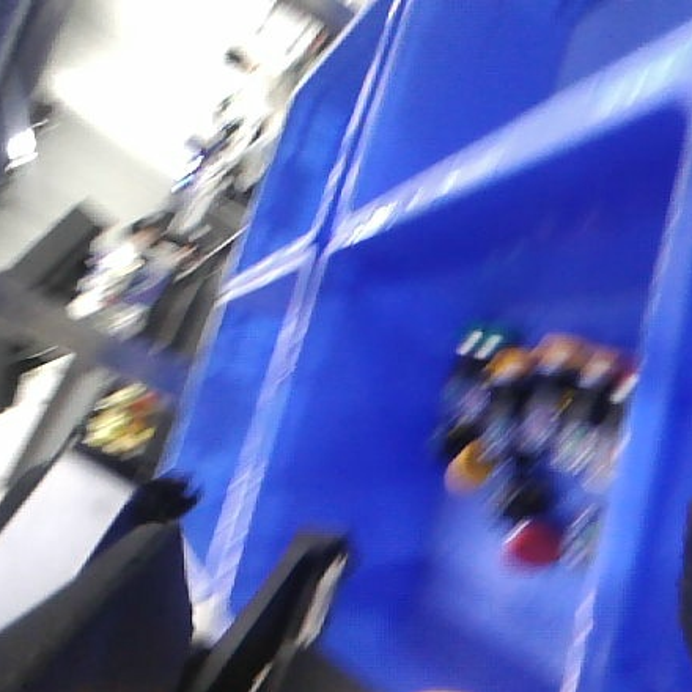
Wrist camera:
How much does the wrist need to advance for the fingertips to be even with the blue supply crate at (683, 184), in metres?
The along-axis distance from the fingertips to the blue supply crate at (683, 184) works out to 0.161 m.

For the gripper to line up with the blue supply crate at (683, 184), what vertical move in the tool frame is needed, in metres?
Relative to where the jaws point in the wrist view, the blue supply crate at (683, 184) is 0.035 m up.

Identify whether the blue supply crate at (683, 184) is left or right of the gripper in the image.
Relative to the gripper, the blue supply crate at (683, 184) is on the right.

